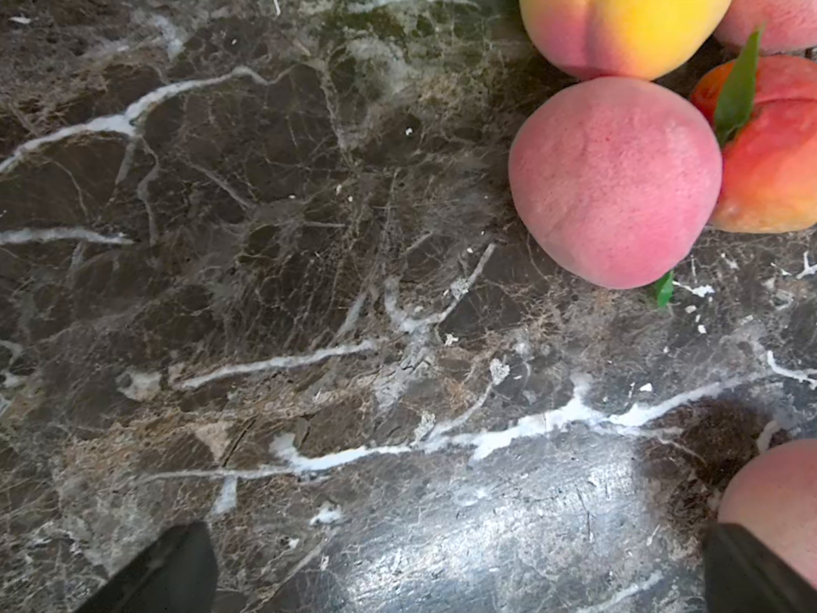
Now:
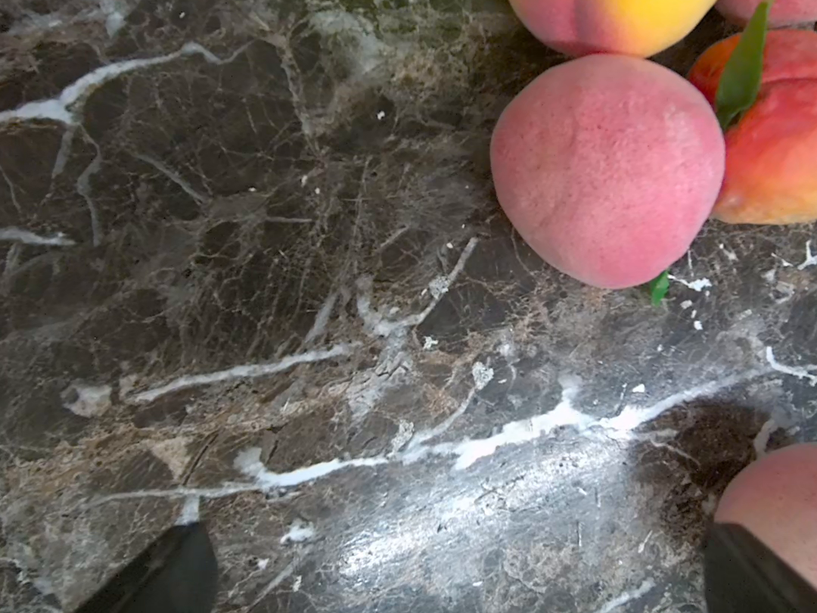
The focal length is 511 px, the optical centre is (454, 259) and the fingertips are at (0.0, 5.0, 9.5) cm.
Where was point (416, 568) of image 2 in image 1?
[436, 553]
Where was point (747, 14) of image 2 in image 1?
[742, 42]
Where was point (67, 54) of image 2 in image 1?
[133, 75]
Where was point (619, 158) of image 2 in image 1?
[625, 167]
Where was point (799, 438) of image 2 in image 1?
[800, 438]
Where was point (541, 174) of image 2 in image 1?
[555, 182]
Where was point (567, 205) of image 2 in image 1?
[579, 209]
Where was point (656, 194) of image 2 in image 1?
[658, 199]
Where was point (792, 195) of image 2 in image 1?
[785, 204]
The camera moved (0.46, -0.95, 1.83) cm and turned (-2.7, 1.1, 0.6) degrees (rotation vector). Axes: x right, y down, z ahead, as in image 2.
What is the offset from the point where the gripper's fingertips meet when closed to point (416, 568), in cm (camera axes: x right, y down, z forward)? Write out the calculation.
In image 1: (436, 553)
Lens distortion: small
With the camera's turn undone = (436, 553) rotated by (2.7, -1.1, -0.6) degrees = (430, 522)
Shift in y = 522 - 568 = -46 px
Pixels from centre = 522 - 259 = 263 px
Depth = (focal length * move down - pixels from centre * move ahead) / shift = (511 * (-0.95) - 263 * 1.83) / (-46) = (-485.45 - 481.29) / (-46) = -966.74 / (-46) = 21.0 cm
Right of the camera: about -1.6 cm
Down from the camera: about 11.9 cm
From the fingertips = (right, down, depth) - fingertips = (-1.6, 11.9, 21.0) - (0.0, 5.0, 9.5) = (-1.6, 6.9, 11.5) cm
Between the fingers? no
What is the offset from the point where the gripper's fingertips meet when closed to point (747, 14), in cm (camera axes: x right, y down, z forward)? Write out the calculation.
In image 1: (742, 42)
Lens distortion: small
With the camera's turn undone = (742, 42) rotated by (2.7, -1.1, -0.6) degrees = (733, 12)
Shift in x = 733 - 747 = -14 px
Pixels from centre = 733 - 454 = 279 px
Depth = (focal length * move right - pixels from centre * move ahead) / shift = (511 * 0.46 - 279 * 1.83) / (-14) = (235.06 - 510.57) / (-14) = -275.51 / (-14) = 19.7 cm
Right of the camera: about 11.4 cm
Down from the camera: about -8.9 cm
From the fingertips = (right, down, depth) - fingertips = (11.4, -8.9, 19.7) - (0.0, 5.0, 9.5) = (11.4, -13.9, 10.2) cm
Between the fingers? no
